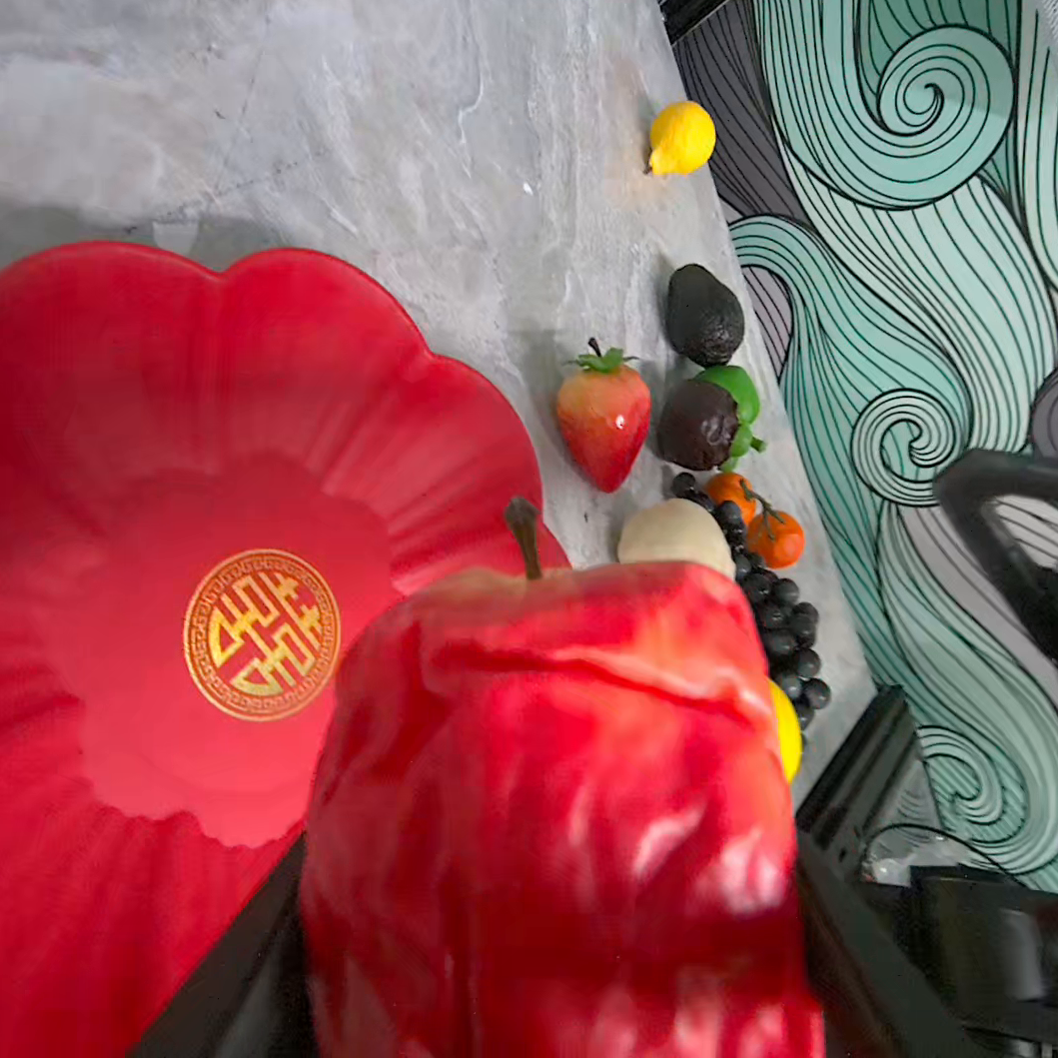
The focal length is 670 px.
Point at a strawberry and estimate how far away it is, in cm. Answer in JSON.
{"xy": [605, 394], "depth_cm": 38.5}
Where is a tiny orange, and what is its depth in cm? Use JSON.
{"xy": [772, 530], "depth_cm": 51.9}
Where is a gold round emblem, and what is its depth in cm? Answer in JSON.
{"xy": [260, 622], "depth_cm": 25.6}
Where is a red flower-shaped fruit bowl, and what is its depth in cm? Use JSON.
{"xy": [53, 605], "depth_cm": 21.1}
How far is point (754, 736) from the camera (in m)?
0.075
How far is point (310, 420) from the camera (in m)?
0.280
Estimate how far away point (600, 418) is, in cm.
38.5
